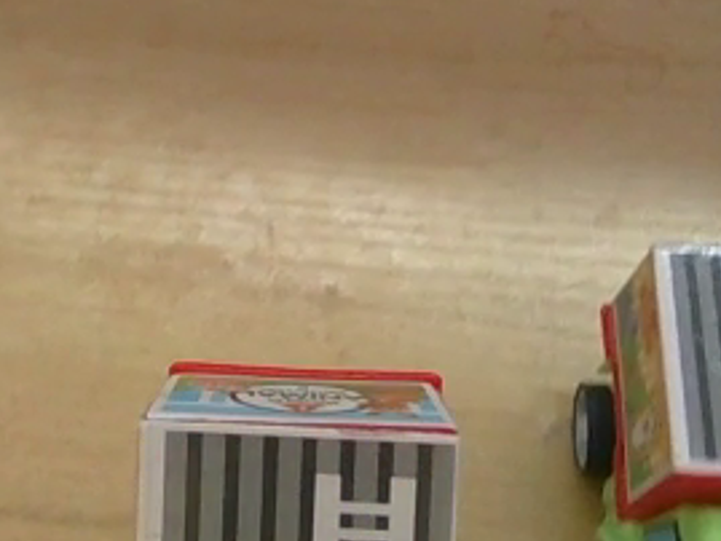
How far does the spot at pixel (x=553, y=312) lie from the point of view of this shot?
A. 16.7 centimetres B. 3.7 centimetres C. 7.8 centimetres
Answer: A.
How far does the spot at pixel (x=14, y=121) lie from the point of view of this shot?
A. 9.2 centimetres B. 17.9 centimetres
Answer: B.
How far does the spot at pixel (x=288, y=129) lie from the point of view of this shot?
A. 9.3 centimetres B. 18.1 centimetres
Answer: B.
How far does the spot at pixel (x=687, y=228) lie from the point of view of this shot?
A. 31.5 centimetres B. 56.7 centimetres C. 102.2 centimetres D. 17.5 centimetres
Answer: D.
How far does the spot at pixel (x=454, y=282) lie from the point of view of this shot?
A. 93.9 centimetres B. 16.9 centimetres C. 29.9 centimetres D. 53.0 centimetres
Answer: B.
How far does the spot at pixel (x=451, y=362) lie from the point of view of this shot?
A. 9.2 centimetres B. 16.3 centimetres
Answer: B.
